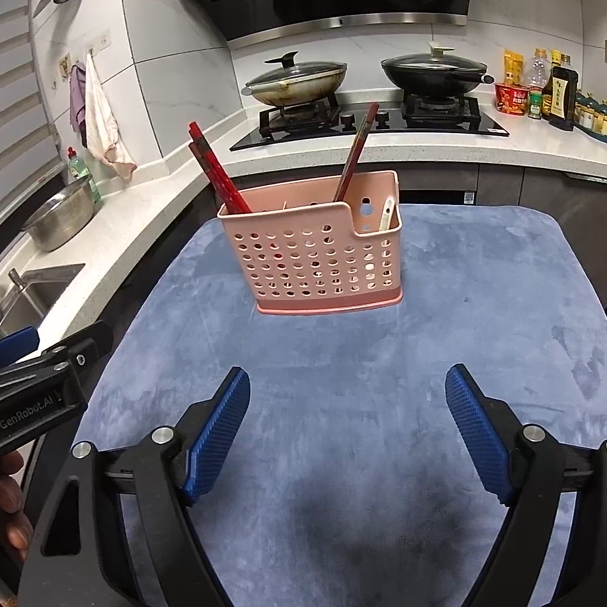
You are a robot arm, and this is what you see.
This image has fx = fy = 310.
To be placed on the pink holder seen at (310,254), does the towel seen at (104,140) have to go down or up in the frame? down
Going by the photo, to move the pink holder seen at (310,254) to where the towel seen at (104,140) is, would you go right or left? left
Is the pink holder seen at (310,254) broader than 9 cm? yes
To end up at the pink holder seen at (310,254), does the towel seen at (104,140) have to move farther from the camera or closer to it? closer
